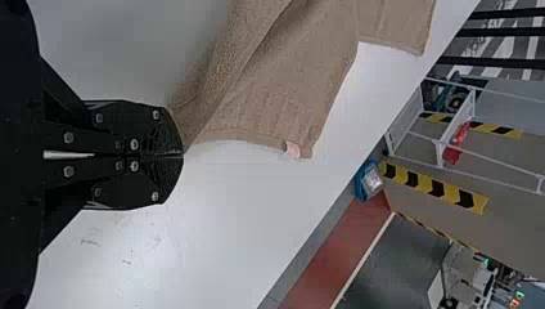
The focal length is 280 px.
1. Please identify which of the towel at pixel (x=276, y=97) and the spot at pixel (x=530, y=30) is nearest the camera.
The towel at pixel (x=276, y=97).
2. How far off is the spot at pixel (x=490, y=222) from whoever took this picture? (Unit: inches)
About 74.1 in.
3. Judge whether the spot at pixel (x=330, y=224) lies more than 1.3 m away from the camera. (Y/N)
Y.
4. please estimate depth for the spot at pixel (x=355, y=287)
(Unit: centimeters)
About 298.9 cm.
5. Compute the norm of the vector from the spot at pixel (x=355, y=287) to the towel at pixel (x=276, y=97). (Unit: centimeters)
About 313.3 cm.
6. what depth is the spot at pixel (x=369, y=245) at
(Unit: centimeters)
About 285.8 cm.
